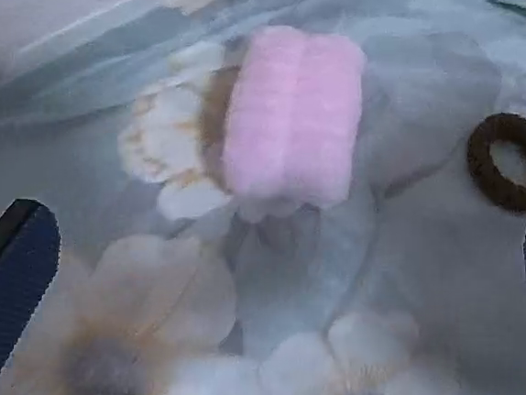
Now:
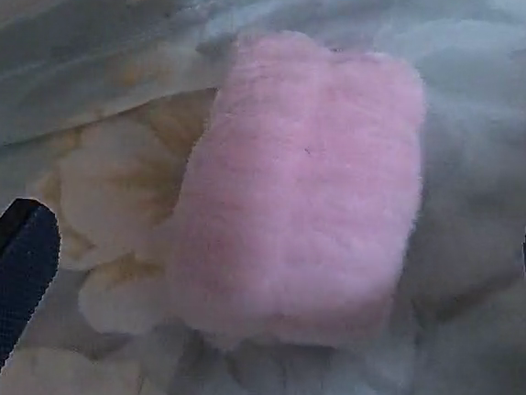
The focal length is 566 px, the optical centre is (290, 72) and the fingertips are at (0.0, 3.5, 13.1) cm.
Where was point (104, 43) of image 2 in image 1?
[166, 41]
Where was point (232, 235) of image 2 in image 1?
[251, 153]
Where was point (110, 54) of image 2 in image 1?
[170, 48]
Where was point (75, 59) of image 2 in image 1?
[148, 52]
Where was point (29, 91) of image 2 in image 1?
[118, 74]
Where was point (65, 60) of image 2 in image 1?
[141, 53]
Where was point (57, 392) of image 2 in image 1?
[143, 266]
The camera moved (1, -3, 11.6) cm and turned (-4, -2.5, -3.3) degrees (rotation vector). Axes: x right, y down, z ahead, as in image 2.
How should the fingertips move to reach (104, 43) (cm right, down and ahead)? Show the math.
Match in image 1: (166, 41)
Lens distortion: small
Without the rotation = (166, 41) rotated by (4, 2.5, 3.3) degrees = (194, -5)
Disparity in x = 194 - 104 = 90 px
Pixels from centre = 194 - 290 = -96 px
Depth = (focal length × move right - pixels from centre × move ahead) / disparity = (566 × 1 - (-96) × 11.6) / 90 = (566 - (-1113.6)) / 90 = 1679.6 / 90 = 18.7 cm
Right of the camera ≈ -6.4 cm
Down from the camera ≈ -1.0 cm
From the fingertips = (right, down, depth) - fingertips = (-6.4, -1.0, 18.7) - (0.0, 3.5, 13.1) = (-6.4, -4.5, 5.6) cm
Is that point where the fingertips would close? no
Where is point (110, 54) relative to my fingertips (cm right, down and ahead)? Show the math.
Match in image 1: (170, 48)
Lens distortion: small
Without the rotation = (170, 48) rotated by (4, 2.5, 3.3) degrees = (198, 2)
Disparity in x = 198 - 110 = 88 px
Pixels from centre = 198 - 290 = -92 px
Depth = (focal length × move right - pixels from centre × move ahead) / disparity = (566 × 1 - (-92) × 11.6) / 88 = (566 - (-1067.2)) / 88 = 1633.2 / 88 = 18.6 cm
Right of the camera ≈ -6.1 cm
Down from the camera ≈ -0.6 cm
From the fingertips = (right, down, depth) - fingertips = (-6.1, -0.6, 18.6) - (0.0, 3.5, 13.1) = (-6.1, -4.1, 5.5) cm
Is that point where the fingertips would close? no
